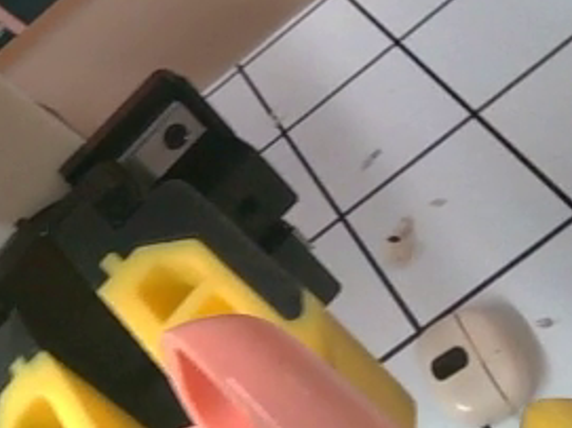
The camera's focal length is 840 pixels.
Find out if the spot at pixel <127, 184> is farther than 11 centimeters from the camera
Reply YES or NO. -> YES
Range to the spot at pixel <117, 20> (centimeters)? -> Depth: 68.9 centimeters.
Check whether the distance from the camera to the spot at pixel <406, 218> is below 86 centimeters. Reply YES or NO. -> YES
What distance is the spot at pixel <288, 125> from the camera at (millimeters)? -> About 596 millimeters from the camera.
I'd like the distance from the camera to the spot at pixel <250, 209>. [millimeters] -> The camera is 186 millimeters from the spot at pixel <250, 209>.
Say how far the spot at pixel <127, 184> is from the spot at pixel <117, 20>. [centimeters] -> Straight line: 56.1 centimeters.
